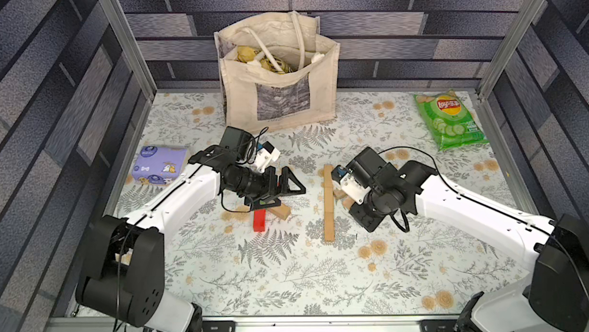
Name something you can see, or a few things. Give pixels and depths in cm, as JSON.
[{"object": "wooden block", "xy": [329, 218], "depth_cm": 93.6}, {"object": "wooden block", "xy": [328, 199], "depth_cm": 96.5}, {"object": "green chips bag", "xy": [446, 116], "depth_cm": 107.8}, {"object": "beige canvas tote bag", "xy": [275, 67], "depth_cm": 95.8}]
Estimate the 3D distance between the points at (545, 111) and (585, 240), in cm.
62.8
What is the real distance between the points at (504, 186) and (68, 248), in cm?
115.6
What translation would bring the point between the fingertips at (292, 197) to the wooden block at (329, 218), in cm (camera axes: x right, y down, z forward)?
9.8, 7.7, 10.3
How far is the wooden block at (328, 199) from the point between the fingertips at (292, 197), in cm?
16.7
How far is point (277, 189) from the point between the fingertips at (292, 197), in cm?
9.9
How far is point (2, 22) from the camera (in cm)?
64.5
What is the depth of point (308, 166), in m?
1.043
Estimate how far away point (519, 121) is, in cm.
107.9
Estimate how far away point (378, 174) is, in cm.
64.9
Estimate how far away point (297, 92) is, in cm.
98.7
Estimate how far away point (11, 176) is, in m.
0.668
